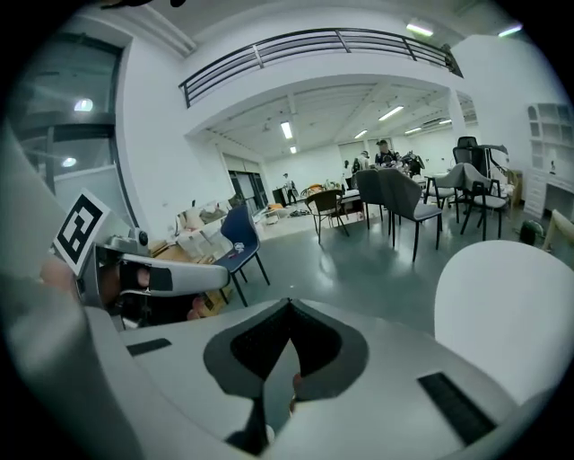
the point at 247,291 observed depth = 1.38m.
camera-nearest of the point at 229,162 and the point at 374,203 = The point at 374,203.
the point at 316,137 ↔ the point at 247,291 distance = 5.98m.
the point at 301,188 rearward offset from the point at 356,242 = 4.32m.
